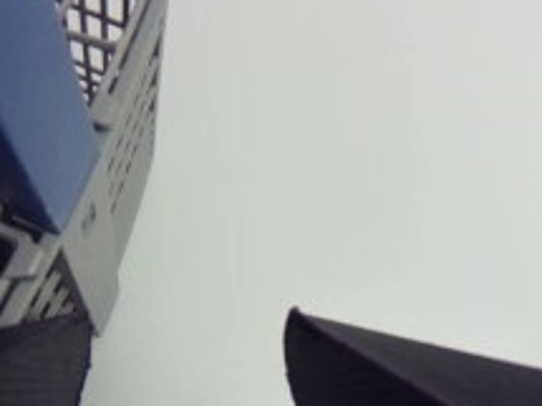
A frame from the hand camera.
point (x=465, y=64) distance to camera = 29.4 centimeters
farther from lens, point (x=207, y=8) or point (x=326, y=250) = point (x=207, y=8)
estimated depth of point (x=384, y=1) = 30.0 centimeters
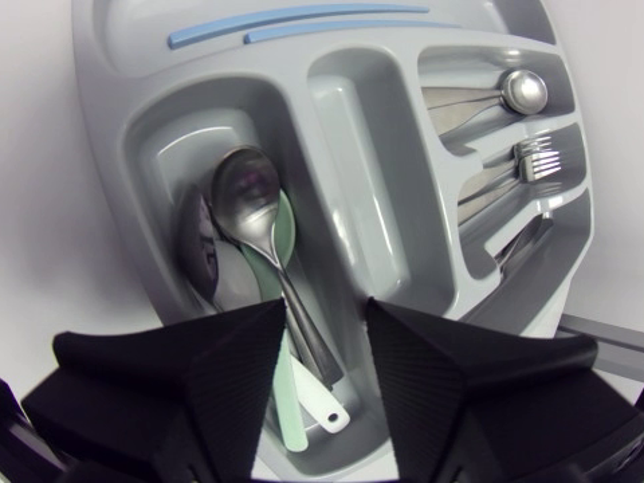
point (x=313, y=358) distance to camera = 13.5 centimeters
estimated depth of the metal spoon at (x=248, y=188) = 10.6 centimeters
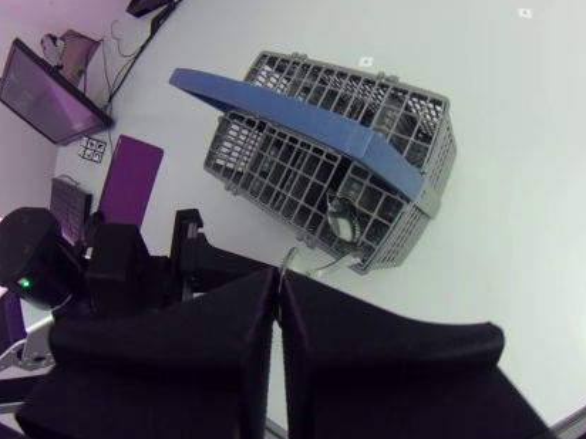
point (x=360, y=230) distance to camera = 23.8 centimeters
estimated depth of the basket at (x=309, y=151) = 26.8 centimeters
